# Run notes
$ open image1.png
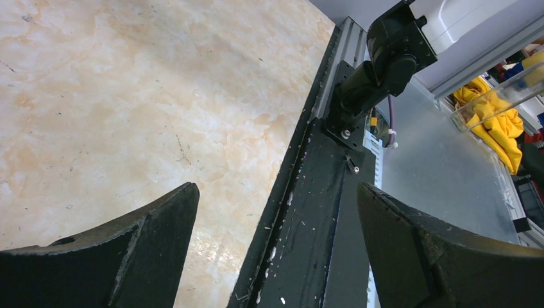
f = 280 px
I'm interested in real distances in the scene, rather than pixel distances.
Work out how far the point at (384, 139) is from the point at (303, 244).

Around 10.6 inches

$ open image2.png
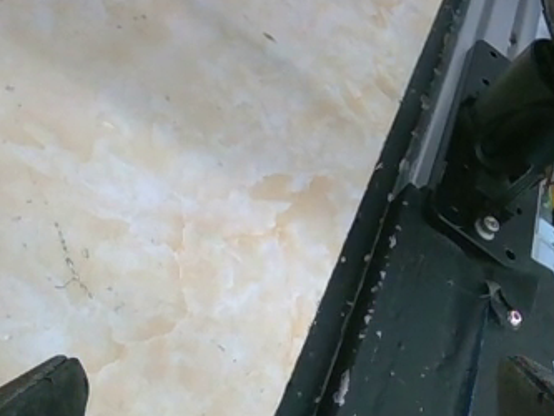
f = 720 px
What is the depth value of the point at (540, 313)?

Around 15.2 inches

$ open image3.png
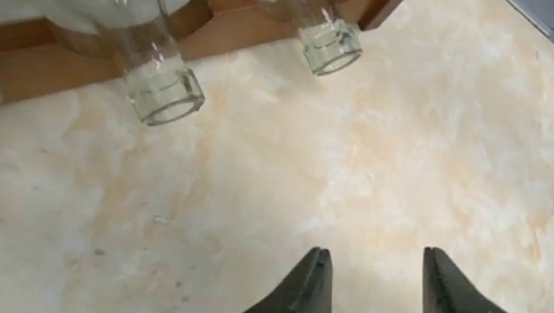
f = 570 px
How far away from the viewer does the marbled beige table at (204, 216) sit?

Around 11.4 inches

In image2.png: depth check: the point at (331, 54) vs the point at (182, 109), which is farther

The point at (331, 54)

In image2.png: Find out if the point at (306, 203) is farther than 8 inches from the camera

Yes

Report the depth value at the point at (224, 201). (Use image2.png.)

Around 12.6 inches

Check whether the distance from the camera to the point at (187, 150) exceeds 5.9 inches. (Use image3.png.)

Yes

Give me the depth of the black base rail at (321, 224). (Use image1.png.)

Around 11.8 inches

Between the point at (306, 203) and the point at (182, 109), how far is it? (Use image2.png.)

Around 2.9 inches

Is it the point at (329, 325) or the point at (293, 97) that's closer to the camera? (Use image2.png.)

The point at (329, 325)

